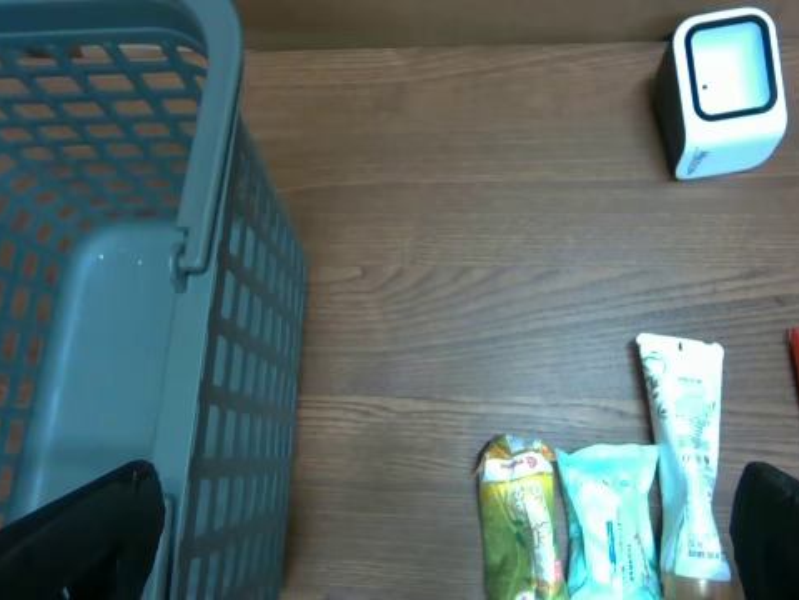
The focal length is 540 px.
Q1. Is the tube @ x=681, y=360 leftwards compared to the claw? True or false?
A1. False

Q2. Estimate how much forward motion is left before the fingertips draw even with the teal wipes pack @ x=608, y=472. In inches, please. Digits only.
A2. 10.0

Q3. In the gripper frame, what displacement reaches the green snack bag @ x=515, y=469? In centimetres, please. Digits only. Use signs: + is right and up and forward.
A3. (+5.9, -23.0, +24.9)

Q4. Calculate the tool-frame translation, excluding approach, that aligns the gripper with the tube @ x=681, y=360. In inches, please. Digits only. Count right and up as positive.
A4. (+8.0, -6.8)

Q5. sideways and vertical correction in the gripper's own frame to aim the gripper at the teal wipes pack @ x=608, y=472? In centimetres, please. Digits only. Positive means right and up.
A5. (+13.5, -23.8)

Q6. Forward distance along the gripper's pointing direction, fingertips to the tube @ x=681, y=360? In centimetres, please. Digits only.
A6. 31.5

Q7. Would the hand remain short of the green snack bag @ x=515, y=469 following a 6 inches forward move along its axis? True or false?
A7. True

